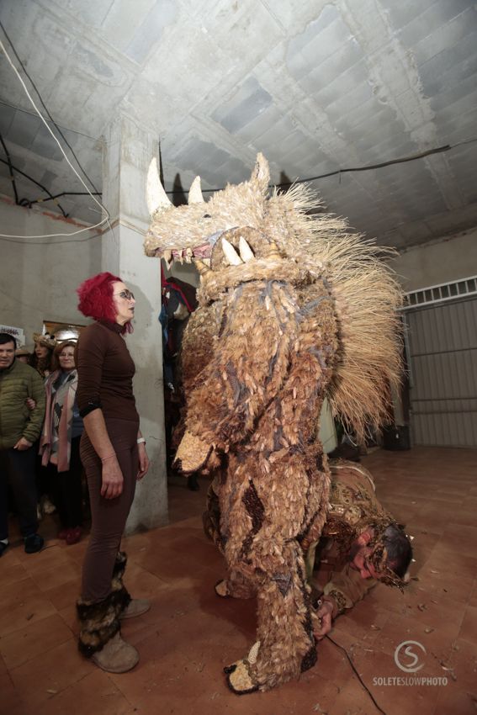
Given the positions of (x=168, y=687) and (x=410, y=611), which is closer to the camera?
(x=168, y=687)

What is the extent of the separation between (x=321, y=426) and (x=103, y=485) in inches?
161

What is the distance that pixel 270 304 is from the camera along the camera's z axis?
1.35 meters

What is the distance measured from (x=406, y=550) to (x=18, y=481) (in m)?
3.19

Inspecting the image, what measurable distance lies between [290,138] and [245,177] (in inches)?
39.0

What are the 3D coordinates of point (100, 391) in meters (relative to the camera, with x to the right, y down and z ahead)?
(-0.71, 0.18, 1.62)

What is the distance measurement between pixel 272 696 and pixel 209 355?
1.53 m

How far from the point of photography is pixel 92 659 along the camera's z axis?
5.08 ft

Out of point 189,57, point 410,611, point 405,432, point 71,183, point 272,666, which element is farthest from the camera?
point 405,432

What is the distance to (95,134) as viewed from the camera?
13.4 feet

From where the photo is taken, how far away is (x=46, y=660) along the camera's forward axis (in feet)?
5.15

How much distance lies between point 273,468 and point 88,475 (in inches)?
36.3

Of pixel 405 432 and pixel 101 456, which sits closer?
pixel 101 456

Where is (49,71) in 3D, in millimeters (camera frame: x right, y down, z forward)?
(-2019, -3046, 3363)

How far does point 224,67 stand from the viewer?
3.35m

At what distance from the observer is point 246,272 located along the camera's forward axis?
1393mm

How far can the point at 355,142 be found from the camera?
4.61 meters

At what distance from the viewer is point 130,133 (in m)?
3.74

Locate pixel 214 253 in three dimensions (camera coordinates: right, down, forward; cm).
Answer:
(-13, -55, 166)

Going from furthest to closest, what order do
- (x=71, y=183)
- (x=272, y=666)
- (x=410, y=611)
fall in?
(x=71, y=183), (x=410, y=611), (x=272, y=666)

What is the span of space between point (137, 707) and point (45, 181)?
6.38 meters

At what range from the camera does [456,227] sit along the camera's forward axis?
728 cm

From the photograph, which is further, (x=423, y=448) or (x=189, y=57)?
(x=423, y=448)
